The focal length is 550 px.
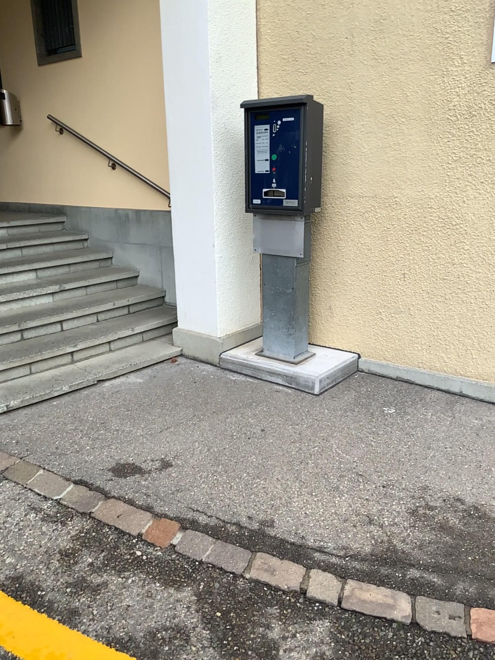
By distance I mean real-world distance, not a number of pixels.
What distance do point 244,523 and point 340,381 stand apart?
1568mm

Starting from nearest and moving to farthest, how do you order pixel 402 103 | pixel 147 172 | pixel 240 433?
pixel 240 433 < pixel 402 103 < pixel 147 172

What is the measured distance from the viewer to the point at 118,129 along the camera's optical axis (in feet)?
15.4

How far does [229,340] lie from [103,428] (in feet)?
4.23

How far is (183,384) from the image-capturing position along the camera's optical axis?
3613mm

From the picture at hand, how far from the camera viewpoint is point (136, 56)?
4.46 m

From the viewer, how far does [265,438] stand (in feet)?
9.68

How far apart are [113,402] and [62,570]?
4.49 ft

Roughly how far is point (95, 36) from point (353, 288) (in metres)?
3.08

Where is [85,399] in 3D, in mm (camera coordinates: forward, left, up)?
(3373, 993, -473)

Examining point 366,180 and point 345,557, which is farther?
point 366,180

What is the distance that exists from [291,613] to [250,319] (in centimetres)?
251

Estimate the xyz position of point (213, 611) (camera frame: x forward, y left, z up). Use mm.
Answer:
(1879, 111, -989)

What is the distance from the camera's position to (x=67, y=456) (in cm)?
277

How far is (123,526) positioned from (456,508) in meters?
1.42

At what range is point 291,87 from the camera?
371 cm

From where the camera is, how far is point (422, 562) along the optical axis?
2059mm

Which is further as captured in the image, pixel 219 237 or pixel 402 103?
pixel 219 237

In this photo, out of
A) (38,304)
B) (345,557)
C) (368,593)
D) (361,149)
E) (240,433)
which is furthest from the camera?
(38,304)

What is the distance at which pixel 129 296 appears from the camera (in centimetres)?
459

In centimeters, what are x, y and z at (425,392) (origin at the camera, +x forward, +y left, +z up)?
(352, -115, -44)

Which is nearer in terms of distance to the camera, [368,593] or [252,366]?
[368,593]

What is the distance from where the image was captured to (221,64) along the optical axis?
3.50m
